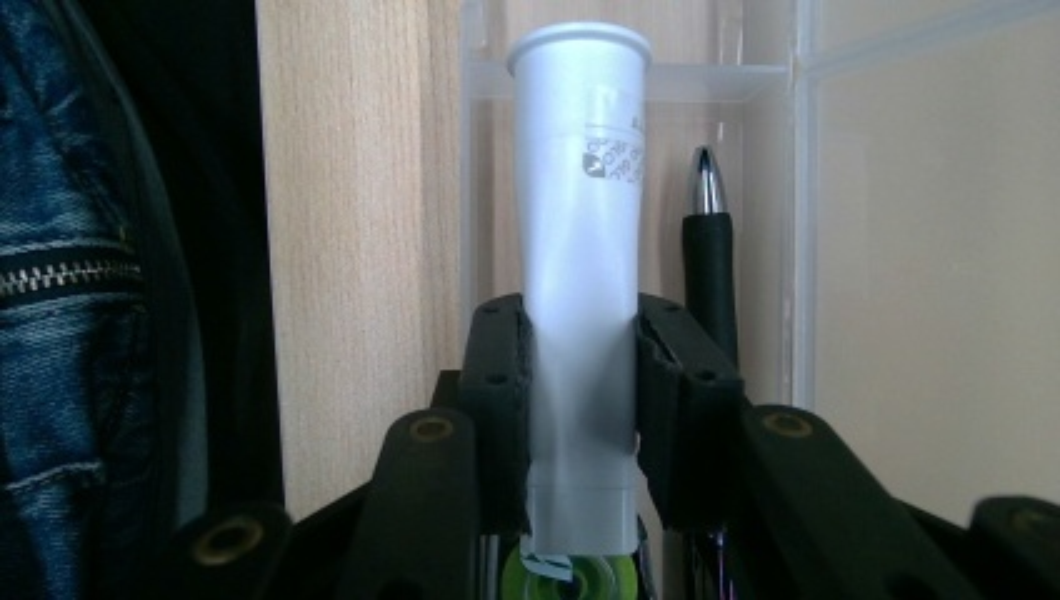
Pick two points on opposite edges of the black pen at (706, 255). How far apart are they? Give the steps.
Real size: about 1.1 cm
Opposite edges: (682, 257), (730, 255)
Size in the image = sqrt((730 - 682)^2 + (257 - 255)^2) = 48 px
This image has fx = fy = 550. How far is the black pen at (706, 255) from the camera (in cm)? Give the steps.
Distance = focal length * real size / size in the image = 550 * 1.1 / 48 = 12.6 cm
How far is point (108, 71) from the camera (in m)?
0.173
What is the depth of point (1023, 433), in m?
0.141
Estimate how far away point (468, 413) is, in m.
0.071
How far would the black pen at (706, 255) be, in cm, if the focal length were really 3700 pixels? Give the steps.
Distance = focal length * real size / size in the image = 3700 * 1.1 / 48 = 84.8 cm
